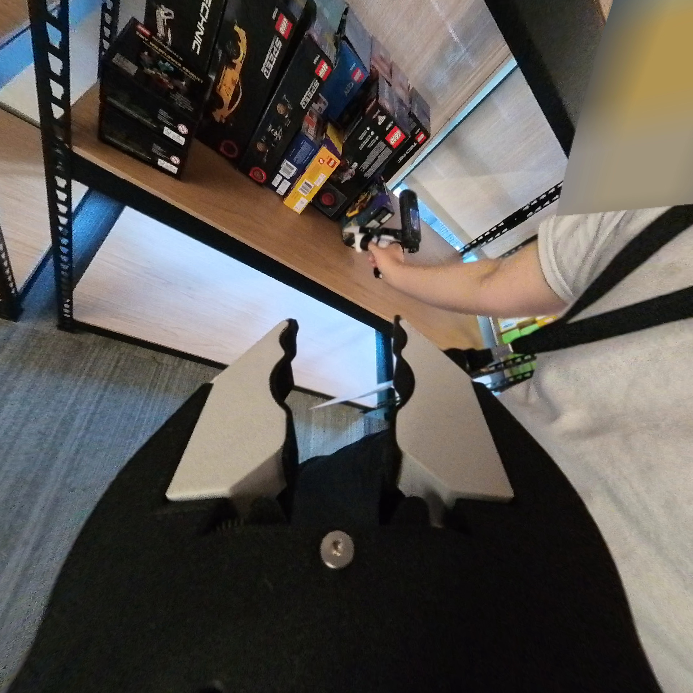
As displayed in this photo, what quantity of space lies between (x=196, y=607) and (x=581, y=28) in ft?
1.732

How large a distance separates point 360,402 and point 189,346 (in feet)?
2.577

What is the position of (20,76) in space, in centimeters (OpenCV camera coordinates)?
(-92.8, -77.0, 82.8)

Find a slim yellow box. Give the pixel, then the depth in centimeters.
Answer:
(311, 180), 61.4 centimeters

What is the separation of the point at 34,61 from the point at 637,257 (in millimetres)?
650

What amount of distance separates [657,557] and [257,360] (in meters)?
0.233

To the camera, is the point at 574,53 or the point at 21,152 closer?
the point at 574,53

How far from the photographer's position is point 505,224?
1.187 m

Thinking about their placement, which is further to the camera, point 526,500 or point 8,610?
point 8,610

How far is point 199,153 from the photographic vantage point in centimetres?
55.9

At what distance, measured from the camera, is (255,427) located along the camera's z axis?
3.06 inches

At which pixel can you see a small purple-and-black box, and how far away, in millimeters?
(369, 208), 696 millimeters

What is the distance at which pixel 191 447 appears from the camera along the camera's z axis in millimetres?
72

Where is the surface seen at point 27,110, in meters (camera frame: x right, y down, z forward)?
(-0.980, -0.725, 0.895)

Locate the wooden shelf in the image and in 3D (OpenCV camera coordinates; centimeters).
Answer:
(210, 195), at (-25.1, -27.9, 53.6)

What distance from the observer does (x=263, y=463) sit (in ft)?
0.224

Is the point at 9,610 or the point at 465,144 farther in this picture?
the point at 465,144

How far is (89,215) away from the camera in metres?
1.007

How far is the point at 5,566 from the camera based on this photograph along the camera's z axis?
25.27 inches

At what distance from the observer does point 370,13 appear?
0.722 meters

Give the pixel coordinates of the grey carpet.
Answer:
(75, 412)
